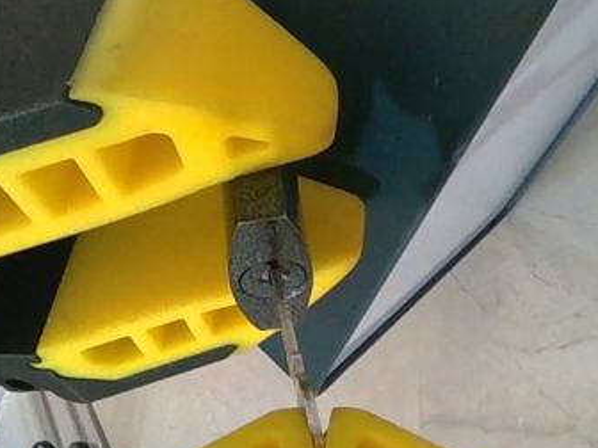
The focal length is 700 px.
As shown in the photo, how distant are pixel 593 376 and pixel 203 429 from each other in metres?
0.24

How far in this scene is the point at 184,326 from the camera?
0.14 metres

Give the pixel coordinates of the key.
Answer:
[305, 379]

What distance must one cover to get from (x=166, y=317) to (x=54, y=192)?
0.04 m

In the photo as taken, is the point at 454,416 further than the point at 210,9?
Yes

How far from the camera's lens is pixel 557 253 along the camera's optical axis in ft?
0.81

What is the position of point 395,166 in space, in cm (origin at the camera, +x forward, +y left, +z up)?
(13.0, -1.8, 1.1)

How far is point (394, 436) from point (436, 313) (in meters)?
0.21

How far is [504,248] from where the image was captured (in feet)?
0.87

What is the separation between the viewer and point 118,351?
0.454ft

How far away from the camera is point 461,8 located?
0.11 m

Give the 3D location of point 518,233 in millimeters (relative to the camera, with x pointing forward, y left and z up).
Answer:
(261, -82, -4)

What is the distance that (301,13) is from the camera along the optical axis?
0.12 meters

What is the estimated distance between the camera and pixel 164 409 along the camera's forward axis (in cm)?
43.9

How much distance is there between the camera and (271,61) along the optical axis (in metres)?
0.10

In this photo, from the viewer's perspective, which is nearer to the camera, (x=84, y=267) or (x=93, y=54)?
(x=93, y=54)

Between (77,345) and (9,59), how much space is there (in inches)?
2.31

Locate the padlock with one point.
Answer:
(267,253)

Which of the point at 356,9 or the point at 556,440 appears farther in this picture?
the point at 556,440
